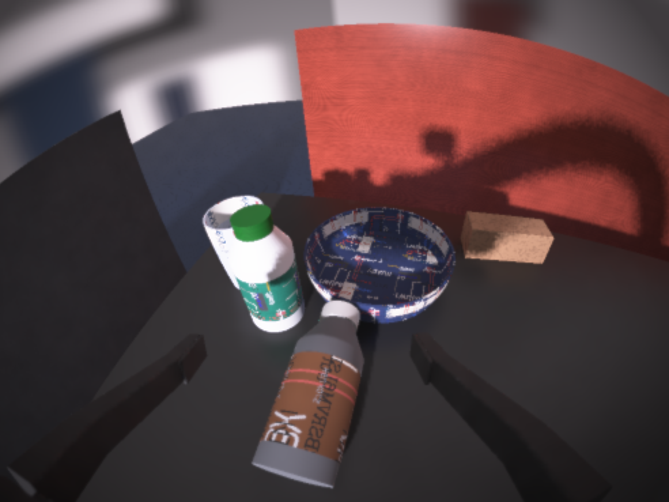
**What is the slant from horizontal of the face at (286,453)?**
4°

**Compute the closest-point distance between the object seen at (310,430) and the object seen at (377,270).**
5mm

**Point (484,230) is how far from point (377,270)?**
121mm

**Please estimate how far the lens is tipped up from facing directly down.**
50°

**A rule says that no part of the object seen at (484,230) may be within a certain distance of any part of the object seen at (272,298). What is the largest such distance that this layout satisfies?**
181mm

